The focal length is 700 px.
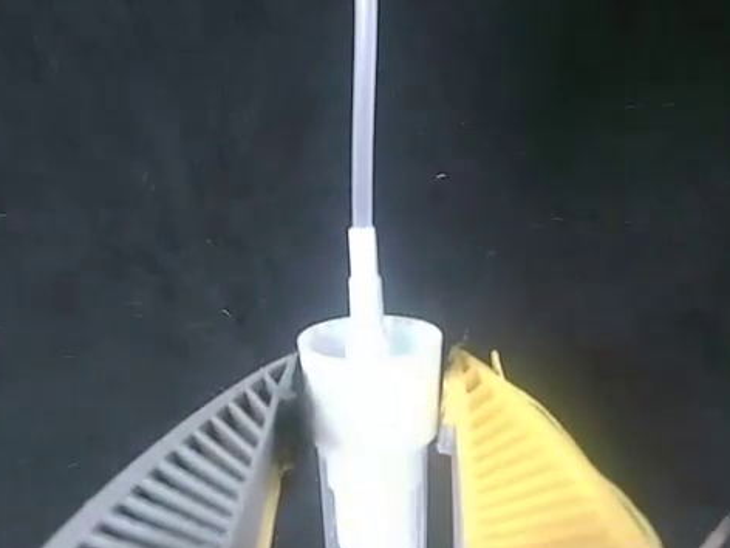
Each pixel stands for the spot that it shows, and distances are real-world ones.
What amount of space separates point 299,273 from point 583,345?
9.3 centimetres

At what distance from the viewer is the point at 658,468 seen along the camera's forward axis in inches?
9.04

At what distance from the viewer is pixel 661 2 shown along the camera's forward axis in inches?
7.36

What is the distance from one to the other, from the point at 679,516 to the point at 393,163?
0.151 meters

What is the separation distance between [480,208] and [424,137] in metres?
0.027

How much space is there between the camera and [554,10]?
19.0cm

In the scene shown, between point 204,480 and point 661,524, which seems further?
point 661,524

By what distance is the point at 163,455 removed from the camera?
0.099 meters

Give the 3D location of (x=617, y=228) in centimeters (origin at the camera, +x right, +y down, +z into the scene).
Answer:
(7.5, -1.3, 20.6)

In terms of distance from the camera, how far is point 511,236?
0.211 meters

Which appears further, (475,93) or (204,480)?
(475,93)

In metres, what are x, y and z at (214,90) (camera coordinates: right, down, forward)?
(-0.044, -0.054, 0.210)

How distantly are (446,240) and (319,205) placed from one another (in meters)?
0.040

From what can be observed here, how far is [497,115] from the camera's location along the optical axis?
0.201 metres

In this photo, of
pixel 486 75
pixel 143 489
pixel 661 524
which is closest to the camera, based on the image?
pixel 143 489

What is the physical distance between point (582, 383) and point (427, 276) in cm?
6.1

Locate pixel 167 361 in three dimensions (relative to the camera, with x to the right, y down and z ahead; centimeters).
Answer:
(-6.7, 3.0, 24.3)

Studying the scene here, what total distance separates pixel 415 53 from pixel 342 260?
2.66 inches

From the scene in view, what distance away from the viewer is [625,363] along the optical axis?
0.720 ft

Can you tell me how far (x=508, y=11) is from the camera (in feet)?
0.629

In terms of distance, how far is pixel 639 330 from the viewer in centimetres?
21.5

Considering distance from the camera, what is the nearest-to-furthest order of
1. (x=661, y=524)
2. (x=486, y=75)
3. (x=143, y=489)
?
(x=143, y=489), (x=486, y=75), (x=661, y=524)
